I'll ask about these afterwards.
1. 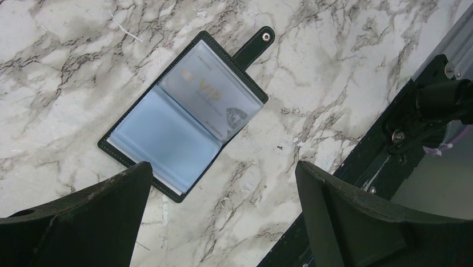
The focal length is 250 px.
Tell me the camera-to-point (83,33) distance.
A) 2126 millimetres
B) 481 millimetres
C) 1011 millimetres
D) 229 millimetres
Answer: D
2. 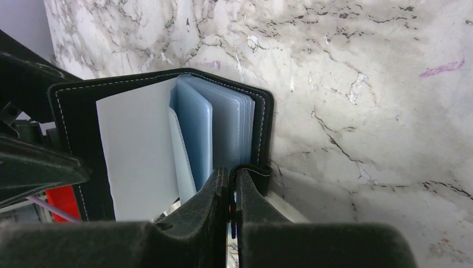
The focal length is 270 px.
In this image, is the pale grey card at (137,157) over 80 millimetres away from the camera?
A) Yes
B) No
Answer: A
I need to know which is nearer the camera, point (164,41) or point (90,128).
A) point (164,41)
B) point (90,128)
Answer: B
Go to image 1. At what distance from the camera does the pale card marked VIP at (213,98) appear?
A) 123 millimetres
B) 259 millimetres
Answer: B
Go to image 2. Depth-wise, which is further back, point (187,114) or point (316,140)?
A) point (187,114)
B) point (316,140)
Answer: A
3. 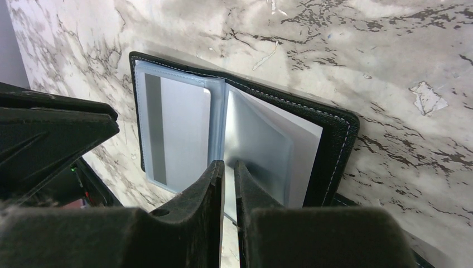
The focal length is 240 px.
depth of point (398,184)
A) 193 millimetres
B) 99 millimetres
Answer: B
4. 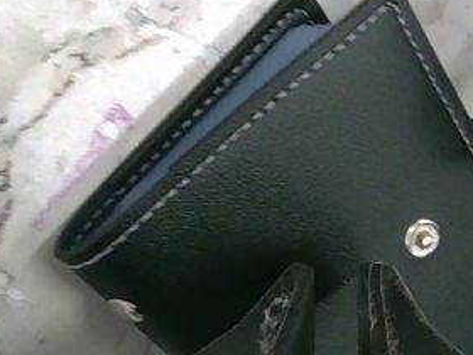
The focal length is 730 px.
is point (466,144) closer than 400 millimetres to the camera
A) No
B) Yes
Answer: B
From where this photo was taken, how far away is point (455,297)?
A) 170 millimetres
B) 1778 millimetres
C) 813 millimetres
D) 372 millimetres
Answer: A
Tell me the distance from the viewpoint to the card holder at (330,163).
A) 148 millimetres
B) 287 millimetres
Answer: A
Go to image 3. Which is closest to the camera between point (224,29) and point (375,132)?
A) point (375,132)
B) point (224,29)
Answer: A
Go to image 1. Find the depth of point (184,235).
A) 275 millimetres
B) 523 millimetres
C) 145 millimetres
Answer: A
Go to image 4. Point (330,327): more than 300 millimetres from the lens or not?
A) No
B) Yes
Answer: A
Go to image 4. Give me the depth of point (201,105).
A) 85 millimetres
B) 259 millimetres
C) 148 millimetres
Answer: C
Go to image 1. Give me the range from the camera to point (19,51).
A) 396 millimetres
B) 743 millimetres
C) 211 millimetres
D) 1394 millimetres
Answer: C
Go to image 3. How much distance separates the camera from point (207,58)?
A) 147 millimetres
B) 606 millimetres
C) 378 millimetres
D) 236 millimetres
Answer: A
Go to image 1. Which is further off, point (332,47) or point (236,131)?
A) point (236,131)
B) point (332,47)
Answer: B
